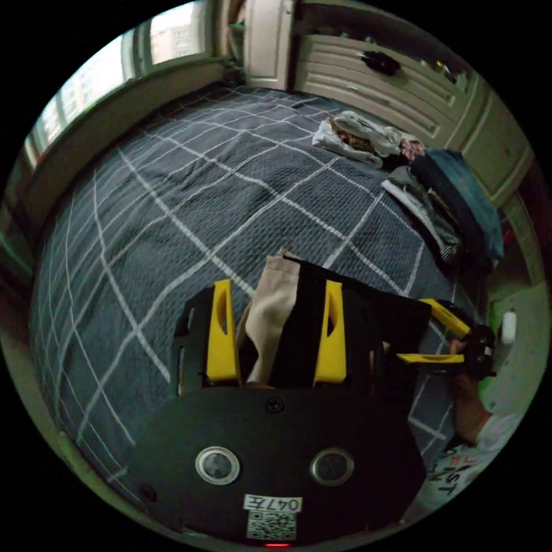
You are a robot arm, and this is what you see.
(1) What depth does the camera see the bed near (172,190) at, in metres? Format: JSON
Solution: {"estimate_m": 0.366}
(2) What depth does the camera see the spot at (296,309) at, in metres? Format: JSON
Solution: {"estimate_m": 0.269}
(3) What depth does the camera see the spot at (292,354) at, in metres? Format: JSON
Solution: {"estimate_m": 0.243}
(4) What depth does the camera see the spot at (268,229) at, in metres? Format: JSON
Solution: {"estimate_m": 0.333}
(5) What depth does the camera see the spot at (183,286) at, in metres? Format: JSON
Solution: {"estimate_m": 0.277}
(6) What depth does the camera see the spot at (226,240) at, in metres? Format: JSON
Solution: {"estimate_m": 0.320}
